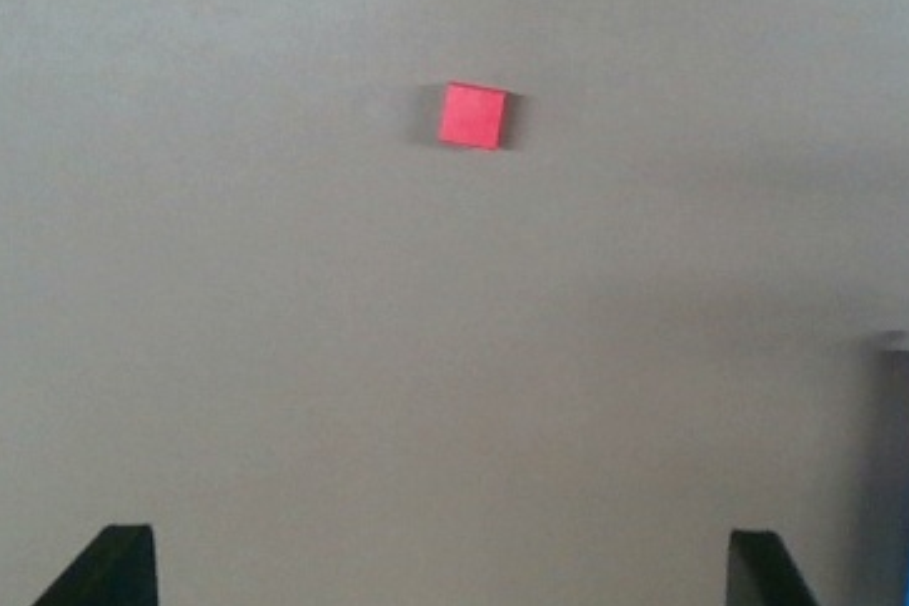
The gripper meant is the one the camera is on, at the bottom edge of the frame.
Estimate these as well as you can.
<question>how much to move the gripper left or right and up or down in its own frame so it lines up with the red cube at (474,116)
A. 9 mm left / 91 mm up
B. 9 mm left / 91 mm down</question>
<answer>A</answer>
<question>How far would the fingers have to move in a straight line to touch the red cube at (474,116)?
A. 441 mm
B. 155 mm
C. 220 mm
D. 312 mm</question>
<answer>A</answer>
